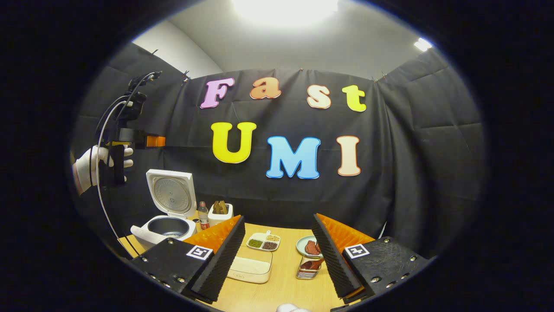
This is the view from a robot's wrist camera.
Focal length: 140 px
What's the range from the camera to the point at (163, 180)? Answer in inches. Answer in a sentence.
The camera is separated from the point at (163, 180) by 16.7 in.

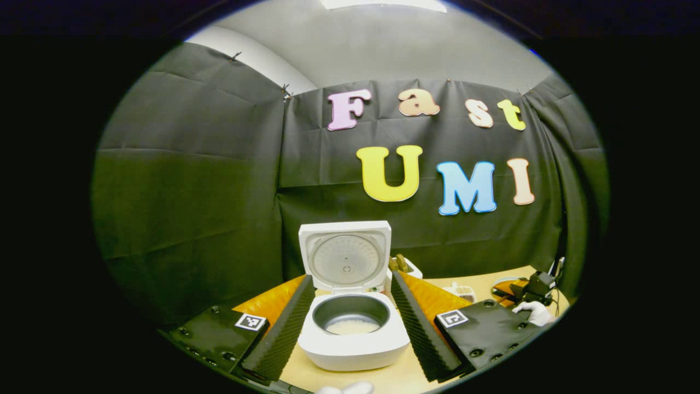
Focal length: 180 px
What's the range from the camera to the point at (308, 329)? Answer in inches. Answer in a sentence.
The camera is separated from the point at (308, 329) by 13.0 in.

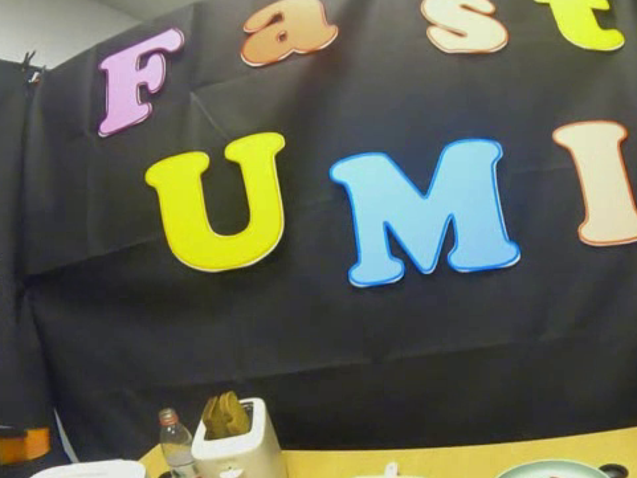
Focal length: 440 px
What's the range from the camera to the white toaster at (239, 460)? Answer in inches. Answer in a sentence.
The camera is separated from the white toaster at (239, 460) by 20.7 in.

